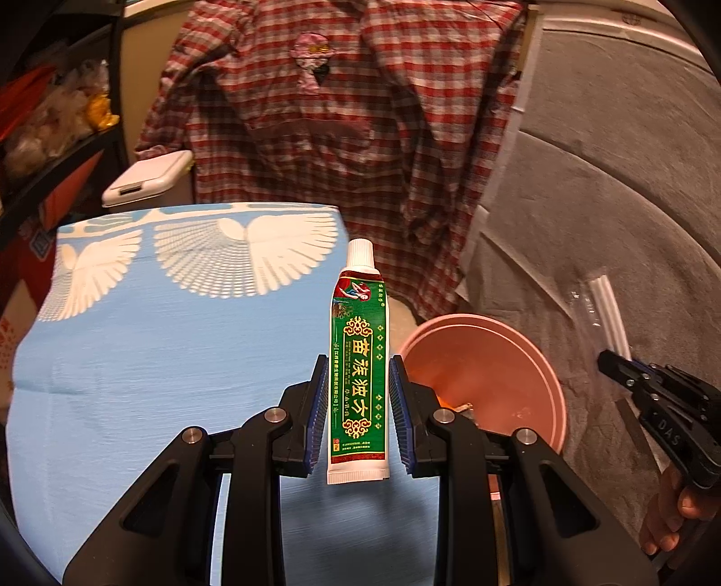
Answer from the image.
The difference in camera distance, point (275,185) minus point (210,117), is 17.3 cm.
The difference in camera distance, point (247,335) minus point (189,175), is -31.7 cm.
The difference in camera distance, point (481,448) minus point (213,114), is -45.8 cm.
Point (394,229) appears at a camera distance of 64.8 cm.
